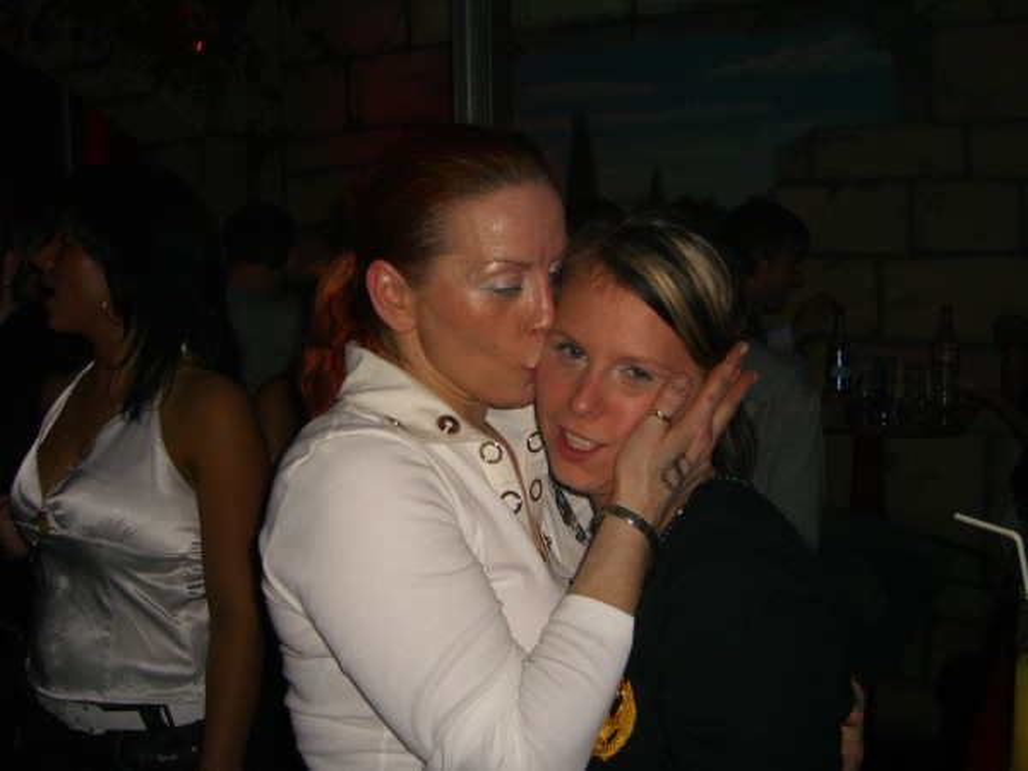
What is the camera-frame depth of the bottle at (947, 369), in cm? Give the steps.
Opposite edges: (945, 304), (945, 419)
Real size across the line of sight ≈ 31.1 cm
Size in the image = 419 − 304 = 115 px
Focal length ≈ 1130 px
Distance = focal length × real size / size in the image = 1130 × 31.1 / 115 = 305.6 cm
